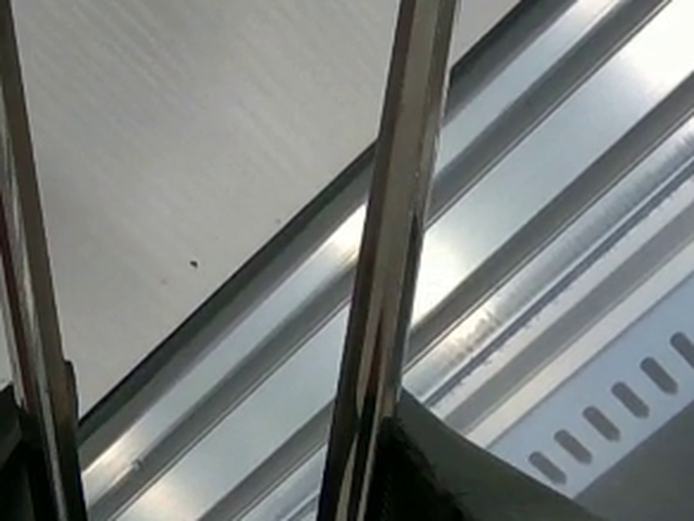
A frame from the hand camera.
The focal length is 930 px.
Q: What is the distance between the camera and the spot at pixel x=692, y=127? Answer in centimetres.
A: That's 26.3cm.
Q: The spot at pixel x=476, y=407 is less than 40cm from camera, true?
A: Yes
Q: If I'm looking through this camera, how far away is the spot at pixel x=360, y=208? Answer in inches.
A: The spot at pixel x=360, y=208 sits about 9.7in away.
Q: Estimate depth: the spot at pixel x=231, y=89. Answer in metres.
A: 0.224m.
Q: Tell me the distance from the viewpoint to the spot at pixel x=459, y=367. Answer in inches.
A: It's about 10.9in away.
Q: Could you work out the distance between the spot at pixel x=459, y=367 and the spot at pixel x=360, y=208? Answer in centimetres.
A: Just about 6.1cm.
